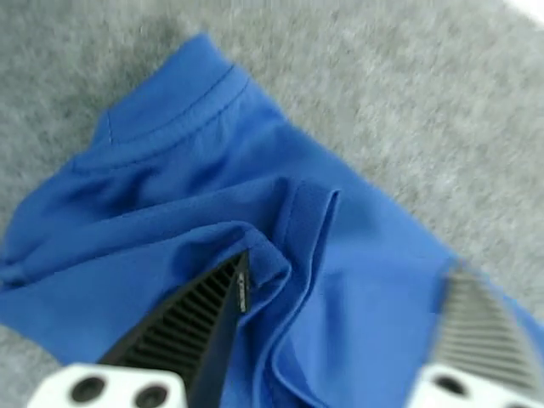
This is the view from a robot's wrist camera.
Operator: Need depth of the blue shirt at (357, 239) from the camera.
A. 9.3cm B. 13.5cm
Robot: B
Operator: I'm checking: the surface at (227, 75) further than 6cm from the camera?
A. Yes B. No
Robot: A
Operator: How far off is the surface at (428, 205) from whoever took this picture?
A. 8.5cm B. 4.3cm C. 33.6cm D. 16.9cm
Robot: D
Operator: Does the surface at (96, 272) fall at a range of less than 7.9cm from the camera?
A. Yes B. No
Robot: B
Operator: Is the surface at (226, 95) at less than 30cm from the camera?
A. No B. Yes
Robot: B
